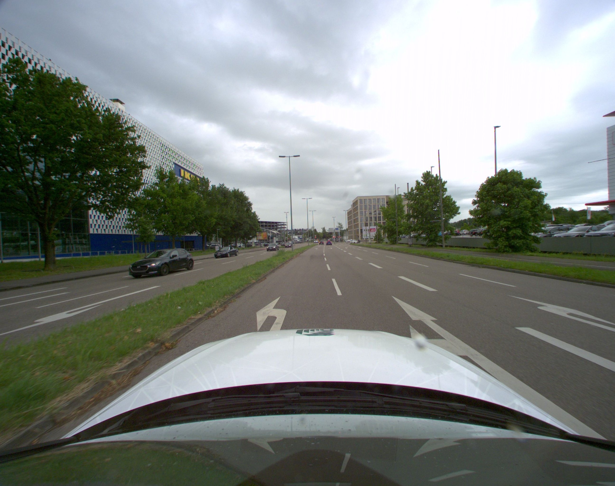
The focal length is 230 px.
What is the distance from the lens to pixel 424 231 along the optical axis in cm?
3105

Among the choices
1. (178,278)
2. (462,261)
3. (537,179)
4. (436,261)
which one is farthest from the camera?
(537,179)

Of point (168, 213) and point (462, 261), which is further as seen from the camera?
point (168, 213)

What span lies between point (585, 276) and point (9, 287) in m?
24.2

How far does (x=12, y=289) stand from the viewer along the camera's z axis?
10.9 metres

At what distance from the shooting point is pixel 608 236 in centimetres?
1656

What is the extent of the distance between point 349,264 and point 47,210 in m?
23.2

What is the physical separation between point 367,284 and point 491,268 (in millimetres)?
8359

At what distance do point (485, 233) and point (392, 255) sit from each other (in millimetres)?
7585

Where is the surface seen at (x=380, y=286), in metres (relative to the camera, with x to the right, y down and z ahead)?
(2.25, 1.44, 7.47)

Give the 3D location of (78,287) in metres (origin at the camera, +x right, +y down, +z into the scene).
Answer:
(-9.92, 1.93, 9.77)

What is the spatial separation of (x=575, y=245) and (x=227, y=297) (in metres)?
26.9

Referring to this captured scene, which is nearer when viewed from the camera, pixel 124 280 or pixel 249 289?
pixel 249 289

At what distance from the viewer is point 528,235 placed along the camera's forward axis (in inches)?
680

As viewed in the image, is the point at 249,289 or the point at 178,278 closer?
the point at 249,289

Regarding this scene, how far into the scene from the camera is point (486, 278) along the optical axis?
8928 mm

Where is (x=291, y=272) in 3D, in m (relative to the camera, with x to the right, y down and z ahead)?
(-0.98, 1.47, 11.08)

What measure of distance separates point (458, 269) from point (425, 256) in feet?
28.8

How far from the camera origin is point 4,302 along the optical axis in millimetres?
7252

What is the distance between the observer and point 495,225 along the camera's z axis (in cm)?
1809

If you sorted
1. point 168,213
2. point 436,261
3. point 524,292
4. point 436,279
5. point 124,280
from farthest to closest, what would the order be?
1. point 168,213
2. point 436,261
3. point 124,280
4. point 436,279
5. point 524,292

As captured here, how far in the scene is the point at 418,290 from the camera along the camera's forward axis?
673cm

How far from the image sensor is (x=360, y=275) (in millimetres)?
9945
